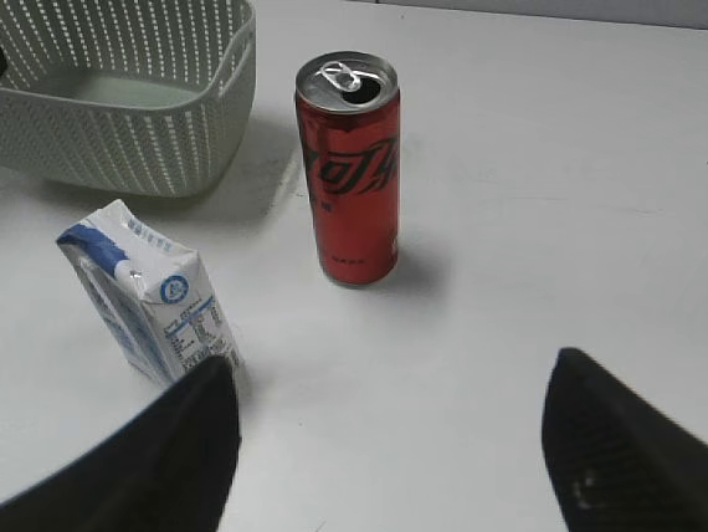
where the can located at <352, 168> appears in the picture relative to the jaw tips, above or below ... above
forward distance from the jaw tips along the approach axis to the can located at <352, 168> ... 21.5 centimetres
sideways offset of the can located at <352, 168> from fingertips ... 1.8 centimetres left
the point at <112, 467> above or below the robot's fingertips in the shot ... below
